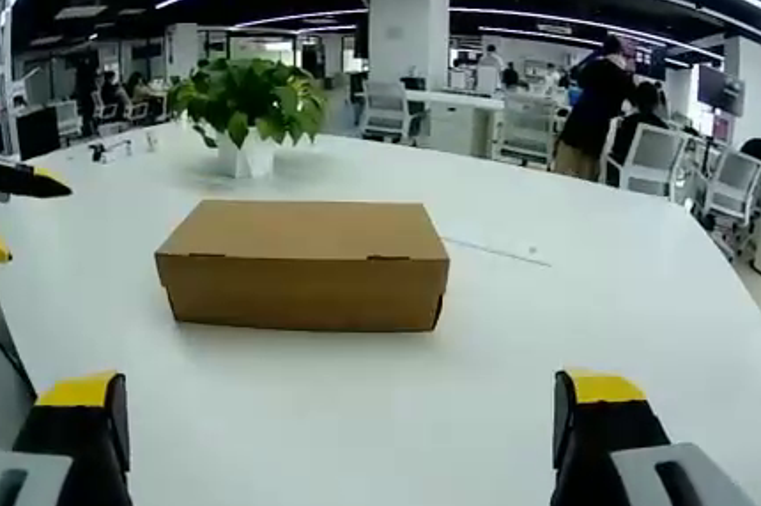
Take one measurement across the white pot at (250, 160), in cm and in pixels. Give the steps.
Real span ≈ 13.3 cm
Edge pixels: (220, 158), (273, 149)
Span in the image = √((273 - 220)² + (158 - 149)²) = 54 px
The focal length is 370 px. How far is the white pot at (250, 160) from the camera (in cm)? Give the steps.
Depth = focal length · real span / span in the image = 370 · 13.3 / 54 = 91.1 cm
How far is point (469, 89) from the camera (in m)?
5.343
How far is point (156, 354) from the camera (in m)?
0.333
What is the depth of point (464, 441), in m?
0.247
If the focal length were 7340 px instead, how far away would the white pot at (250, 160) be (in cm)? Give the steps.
Depth = focal length · real span / span in the image = 7340 · 13.3 / 54 = 1807.8 cm
